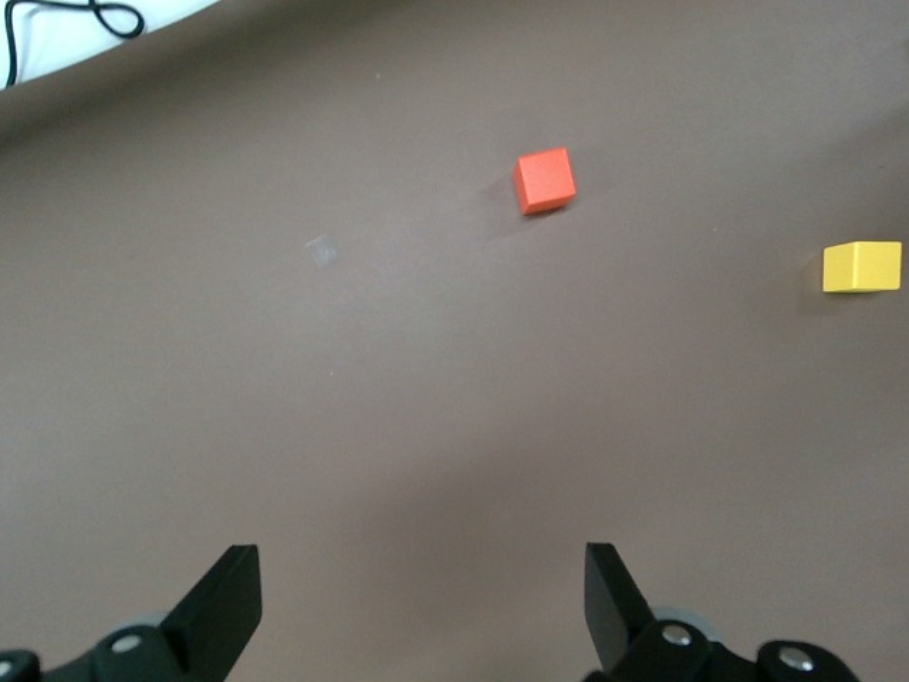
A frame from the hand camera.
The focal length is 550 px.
**Question:** Homework: in the wrist camera image, how far above or below the gripper axis is the red block at pixel column 544, row 183?
A: 18.8 centimeters up
B: 18.8 centimeters down
**Answer:** A

**Question:** Which way, and how far, should the hand shift sideways to be centered on the red block at pixel column 544, row 183?
A: 9.4 centimeters right
B: 9.4 centimeters left
**Answer:** A

**Question:** If we only count the gripper's forward direction, how far is the red block at pixel column 544, row 183 from the fingertips?
A: 22.6 centimeters
B: 39.3 centimeters
**Answer:** B

